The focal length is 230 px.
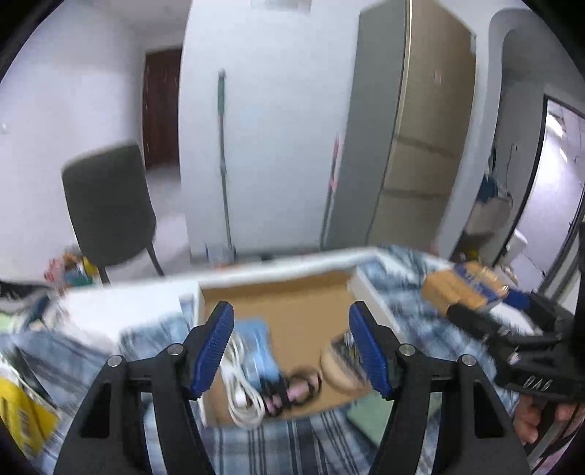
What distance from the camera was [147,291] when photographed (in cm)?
31.0

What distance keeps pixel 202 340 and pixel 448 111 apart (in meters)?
1.220

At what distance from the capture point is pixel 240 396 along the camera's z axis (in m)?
0.174

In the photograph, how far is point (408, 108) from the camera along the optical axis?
709 mm

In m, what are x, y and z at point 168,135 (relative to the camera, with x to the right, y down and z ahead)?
(-2.028, -1.823, 2.943)

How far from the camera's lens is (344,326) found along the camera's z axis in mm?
299

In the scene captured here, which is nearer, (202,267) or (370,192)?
(370,192)

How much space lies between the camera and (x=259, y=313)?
0.300 metres

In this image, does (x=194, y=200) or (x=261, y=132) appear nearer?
(x=261, y=132)

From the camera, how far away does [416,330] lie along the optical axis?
0.301 m

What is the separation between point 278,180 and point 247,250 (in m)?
0.529

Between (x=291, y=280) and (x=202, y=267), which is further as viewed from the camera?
(x=202, y=267)

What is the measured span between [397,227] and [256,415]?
1117 mm

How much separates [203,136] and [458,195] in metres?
1.619

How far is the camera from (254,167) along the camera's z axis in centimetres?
120.9

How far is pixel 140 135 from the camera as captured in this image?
2749mm

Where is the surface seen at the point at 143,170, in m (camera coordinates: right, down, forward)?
(-0.611, -0.312, 0.734)
